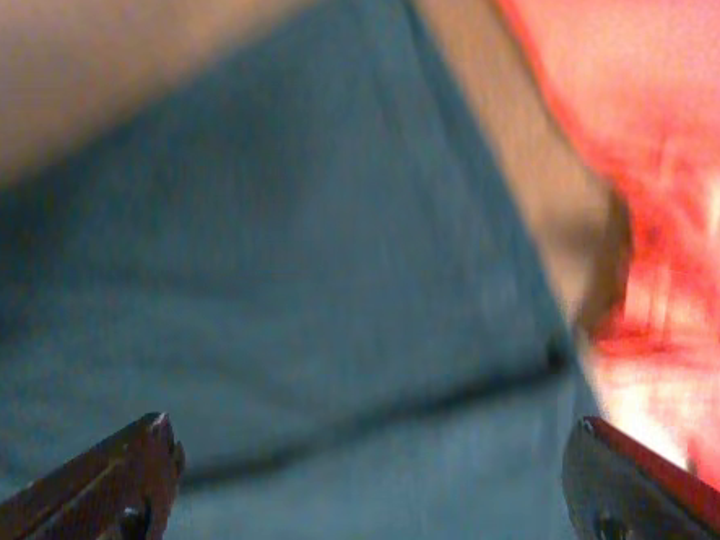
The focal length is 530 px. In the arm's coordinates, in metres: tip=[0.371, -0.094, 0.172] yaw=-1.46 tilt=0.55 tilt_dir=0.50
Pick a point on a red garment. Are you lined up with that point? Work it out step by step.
Red garment: at (712, 60)
Where the gripper would land: (450, 346)
Error right in the image ≈ 0.115 m
Error up in the image ≈ 0.128 m
Image right, in the arm's axes = (cos(yaw), sin(yaw)) = (cos(-1.46), sin(-1.46)) = (0.111, -0.994)
Image up, in the arm's axes = (-sin(yaw), cos(yaw)) = (0.994, 0.111)
Move = error right · image right + error up · image up = 0.115 · (0.111, -0.994) + 0.128 · (0.994, 0.111) = (0.140, -0.100) m
New position = tip + move = (0.371, -0.094) + (0.140, -0.100) = (0.511, -0.194) m
Length of the move = √(0.140² + (-0.100)²) = 0.172 m
Lined up (within 0.02 m)? 0.172 ≥ 0.02, so no
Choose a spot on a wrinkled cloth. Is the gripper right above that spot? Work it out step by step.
Wrinkled cloth: at (262, 274)
Where the gripper would land: (450, 346)
Error right in the image ≈ -0.104 m
Error up in the image ≈ 0.036 m
Image right, in the arm's axes = (cos(yaw), sin(yaw)) = (cos(-1.46), sin(-1.46)) = (0.111, -0.994)
Image up, in the arm's axes = (-sin(yaw), cos(yaw)) = (0.994, 0.111)
Move = error right · image right + error up · image up = -0.104 · (0.111, -0.994) + 0.036 · (0.994, 0.111) = (0.024, 0.107) m
New position = tip + move = (0.371, -0.094) + (0.024, 0.107) = (0.395, 0.013) m
Length of the move = √(0.024² + 0.107²) = 0.110 m
Lined up (within 0.02 m)? 0.110 ≥ 0.02, so no
